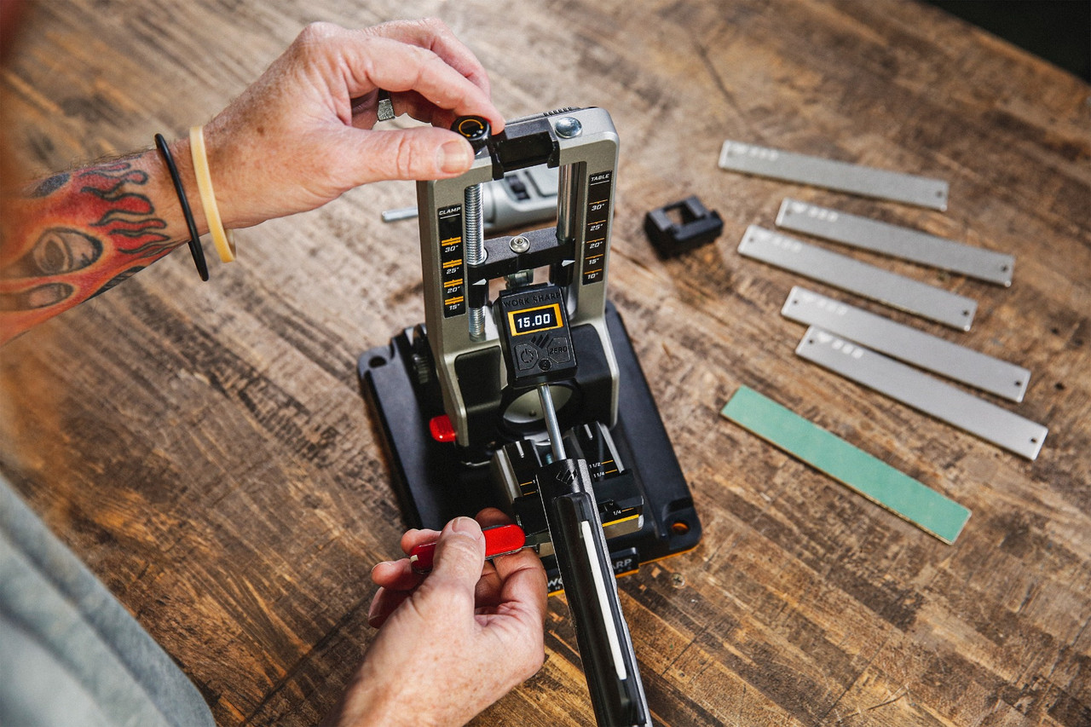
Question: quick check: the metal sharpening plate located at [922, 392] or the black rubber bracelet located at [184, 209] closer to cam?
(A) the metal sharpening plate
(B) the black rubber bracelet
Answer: (B) the black rubber bracelet

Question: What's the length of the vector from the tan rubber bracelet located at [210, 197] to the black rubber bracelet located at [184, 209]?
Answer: 1.2 cm

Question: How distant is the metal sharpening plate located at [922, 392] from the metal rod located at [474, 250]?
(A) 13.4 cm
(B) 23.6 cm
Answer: (B) 23.6 cm

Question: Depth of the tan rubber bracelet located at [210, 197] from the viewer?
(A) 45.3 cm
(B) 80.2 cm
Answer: (A) 45.3 cm

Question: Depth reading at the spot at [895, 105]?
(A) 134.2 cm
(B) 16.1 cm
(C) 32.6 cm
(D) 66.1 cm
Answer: (D) 66.1 cm

